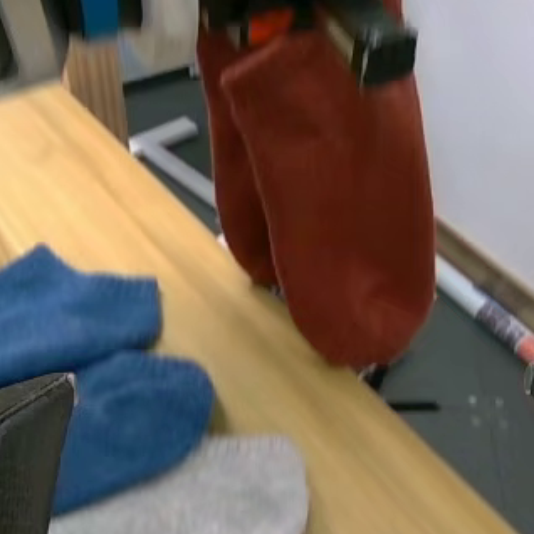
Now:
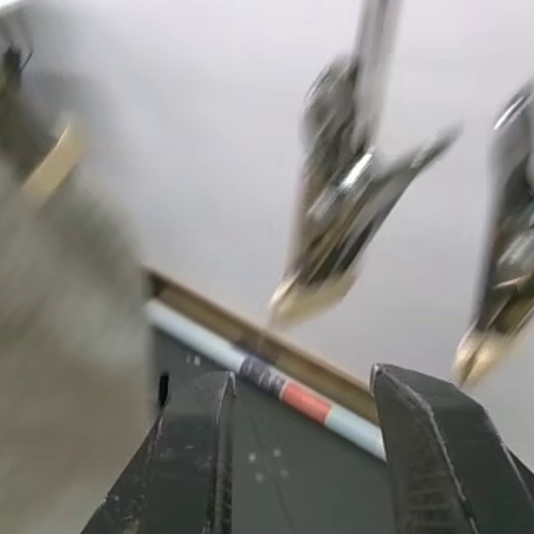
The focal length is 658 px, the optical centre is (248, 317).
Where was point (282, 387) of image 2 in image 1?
[520, 340]
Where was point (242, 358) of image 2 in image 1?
[482, 302]
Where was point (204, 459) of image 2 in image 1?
on the gripper
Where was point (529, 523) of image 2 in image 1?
on the gripper
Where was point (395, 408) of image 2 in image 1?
on the gripper
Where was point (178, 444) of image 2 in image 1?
on the gripper
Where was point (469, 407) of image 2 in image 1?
on the gripper
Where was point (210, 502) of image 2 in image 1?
on the gripper
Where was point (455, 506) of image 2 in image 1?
on the gripper
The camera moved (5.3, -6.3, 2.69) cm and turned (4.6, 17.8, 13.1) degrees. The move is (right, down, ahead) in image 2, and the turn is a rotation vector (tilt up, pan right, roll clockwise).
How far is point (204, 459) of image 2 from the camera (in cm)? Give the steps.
Match in image 1: it moves with the camera, so can't triangulate
Estimated depth ≈ 7.3 cm
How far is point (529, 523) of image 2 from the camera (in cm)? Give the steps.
Match in image 1: it moves with the camera, so can't triangulate
Estimated depth ≈ 6.4 cm
